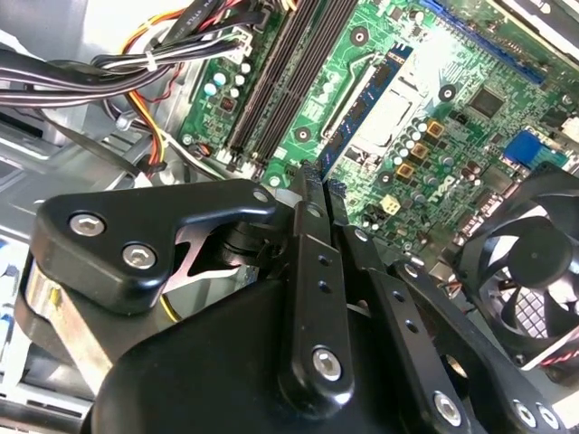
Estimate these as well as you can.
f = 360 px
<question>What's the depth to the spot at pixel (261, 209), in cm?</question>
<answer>The depth is 10.8 centimeters.</answer>
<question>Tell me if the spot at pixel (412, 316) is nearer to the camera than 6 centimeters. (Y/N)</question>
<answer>N</answer>
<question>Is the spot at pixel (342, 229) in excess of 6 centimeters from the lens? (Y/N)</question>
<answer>Y</answer>
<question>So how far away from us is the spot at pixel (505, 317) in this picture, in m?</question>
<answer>0.209 meters, roughly.</answer>
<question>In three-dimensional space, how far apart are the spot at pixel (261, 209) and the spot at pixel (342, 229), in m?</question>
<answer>Roughly 0.032 meters.</answer>
